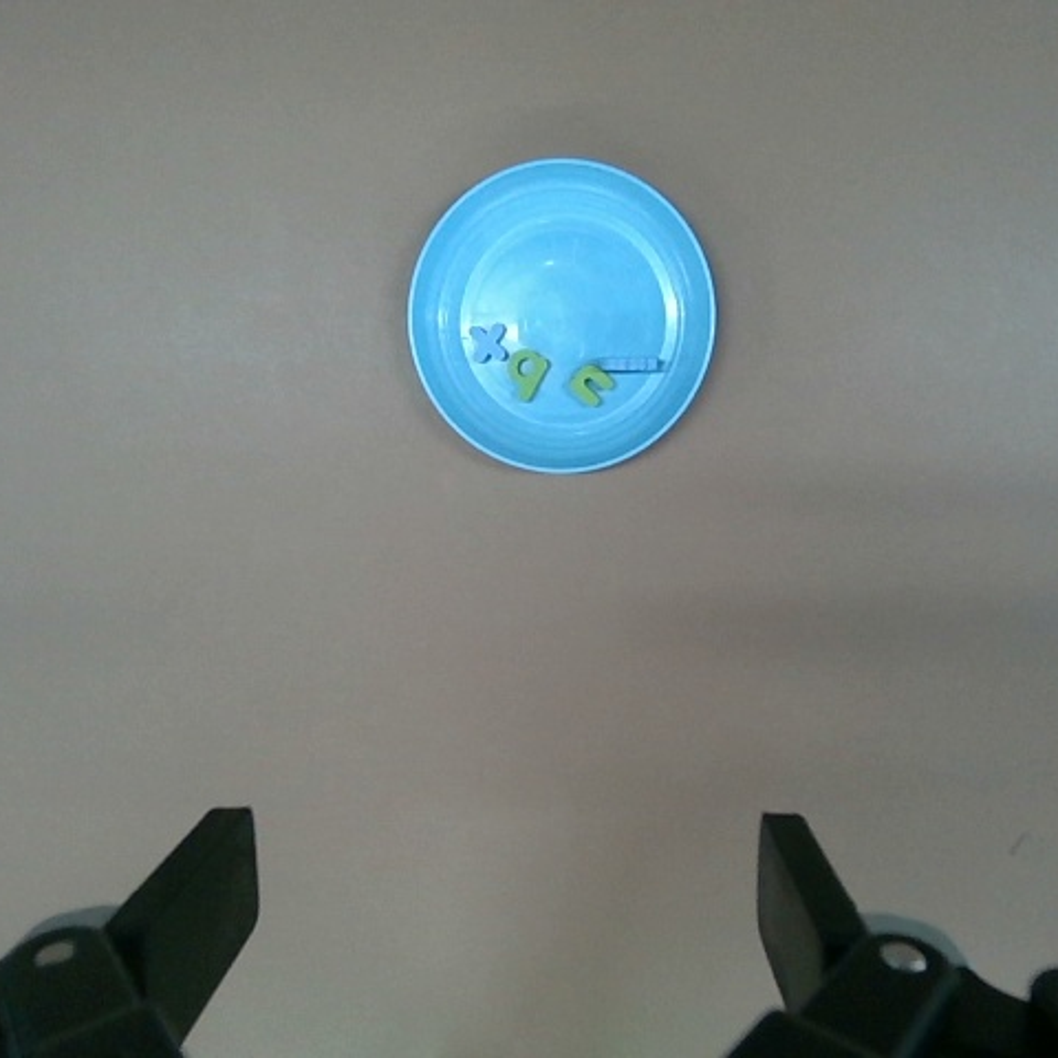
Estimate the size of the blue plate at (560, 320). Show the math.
Physical span ~ 19.8 cm
Edges: (542, 471), (581, 162)
Span in the image = sqrt((581 - 542)**2 + (471 - 162)**2) = 311 px
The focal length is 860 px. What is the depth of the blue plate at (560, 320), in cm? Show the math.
Depth = focal length * physical span / span in the image = 860 * 19.8 / 311 = 54.8 cm
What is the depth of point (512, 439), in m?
0.577
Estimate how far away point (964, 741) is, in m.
0.619
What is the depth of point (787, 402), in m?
0.583
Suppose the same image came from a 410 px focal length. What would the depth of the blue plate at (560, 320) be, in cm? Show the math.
Depth = focal length * physical span / span in the image = 410 * 19.8 / 311 = 26.1 cm
